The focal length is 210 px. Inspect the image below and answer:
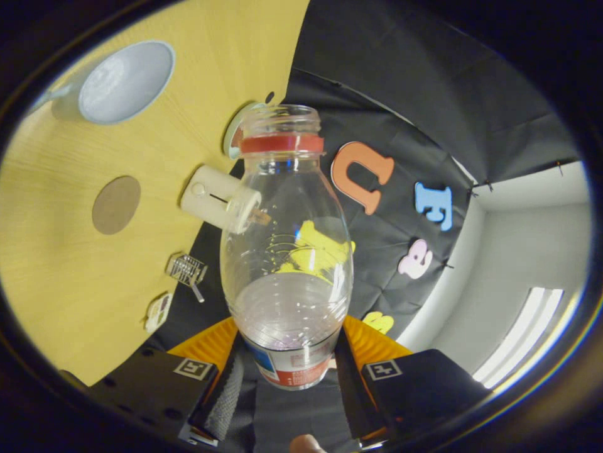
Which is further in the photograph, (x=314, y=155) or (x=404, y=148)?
(x=404, y=148)

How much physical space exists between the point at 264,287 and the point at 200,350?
0.057m

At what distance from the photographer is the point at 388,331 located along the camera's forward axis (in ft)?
3.639

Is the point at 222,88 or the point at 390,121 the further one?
the point at 390,121

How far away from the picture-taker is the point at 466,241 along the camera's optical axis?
132.9 cm

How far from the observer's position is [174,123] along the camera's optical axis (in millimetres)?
249

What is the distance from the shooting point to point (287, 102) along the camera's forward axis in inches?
32.16

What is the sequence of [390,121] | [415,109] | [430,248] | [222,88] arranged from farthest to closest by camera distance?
[430,248] → [390,121] → [415,109] → [222,88]

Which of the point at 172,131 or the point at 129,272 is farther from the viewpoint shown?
the point at 129,272

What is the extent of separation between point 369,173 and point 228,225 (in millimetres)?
992

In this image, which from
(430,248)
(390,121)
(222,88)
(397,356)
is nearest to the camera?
(397,356)

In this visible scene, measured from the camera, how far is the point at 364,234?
97.9 cm

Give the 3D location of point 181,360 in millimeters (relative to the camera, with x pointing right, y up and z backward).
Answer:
(-51, -66, -59)

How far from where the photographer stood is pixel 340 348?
0.306 feet

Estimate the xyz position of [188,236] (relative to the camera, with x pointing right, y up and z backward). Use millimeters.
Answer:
(-349, -34, -572)

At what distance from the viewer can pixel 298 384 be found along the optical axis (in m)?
0.097

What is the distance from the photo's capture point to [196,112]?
28.4cm

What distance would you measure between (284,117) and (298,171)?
0.025 m

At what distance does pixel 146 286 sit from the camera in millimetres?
390

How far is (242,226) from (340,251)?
4.0 cm

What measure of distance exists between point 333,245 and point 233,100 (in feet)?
1.569

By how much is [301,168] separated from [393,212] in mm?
1071

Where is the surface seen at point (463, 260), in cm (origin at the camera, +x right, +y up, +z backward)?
(137.9, -30.5, -132.9)
